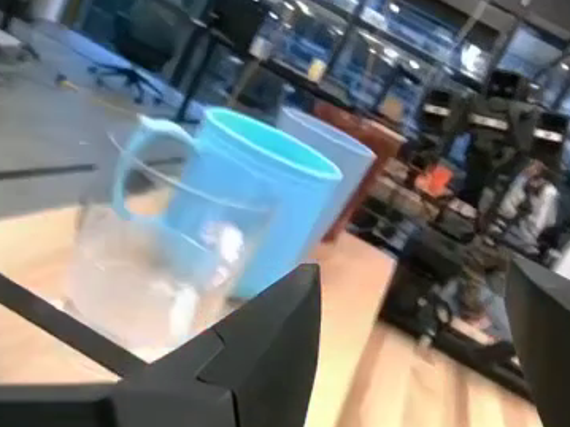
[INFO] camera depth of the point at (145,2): 5.64 m
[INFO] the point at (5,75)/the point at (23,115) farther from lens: the point at (5,75)
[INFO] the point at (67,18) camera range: 5.97 m
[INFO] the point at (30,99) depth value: 4.12 m
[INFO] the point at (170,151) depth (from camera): 0.28 m
